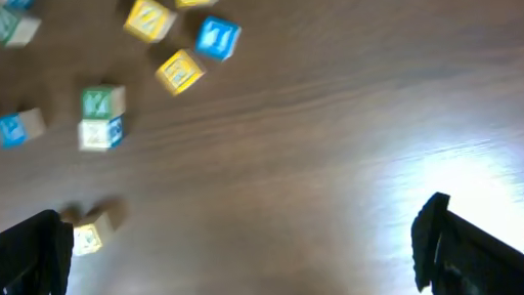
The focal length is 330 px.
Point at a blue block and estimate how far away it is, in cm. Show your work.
Pixel: (220, 32)
Edges: (211, 57), (224, 20)
Span in pixels = sqrt((224 - 211)^2 + (57 - 20)^2) = 39 px
Actual span: about 3.5 cm
Depth = focal length * actual span / span in pixels = 330 * 3.5 / 39 = 29.6 cm
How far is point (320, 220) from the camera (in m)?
0.360
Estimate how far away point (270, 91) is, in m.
0.339
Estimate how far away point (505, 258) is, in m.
0.064
